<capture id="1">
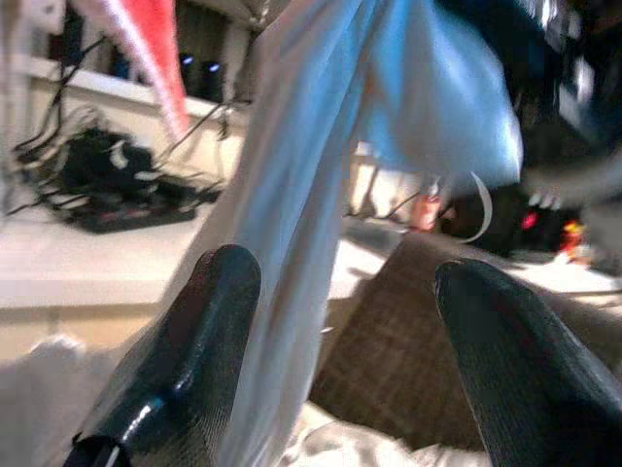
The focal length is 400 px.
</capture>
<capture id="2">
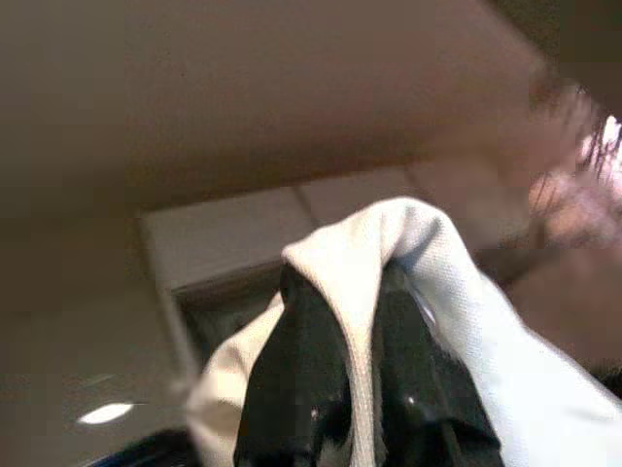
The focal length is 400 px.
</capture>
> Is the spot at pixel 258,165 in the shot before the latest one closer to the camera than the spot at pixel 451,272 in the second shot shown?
no
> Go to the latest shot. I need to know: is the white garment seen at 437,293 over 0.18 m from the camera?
no
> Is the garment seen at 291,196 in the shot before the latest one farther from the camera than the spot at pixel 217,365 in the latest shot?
yes
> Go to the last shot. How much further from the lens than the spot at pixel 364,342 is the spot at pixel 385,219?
0.023 m
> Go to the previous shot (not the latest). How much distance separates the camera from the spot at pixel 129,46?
0.263 m
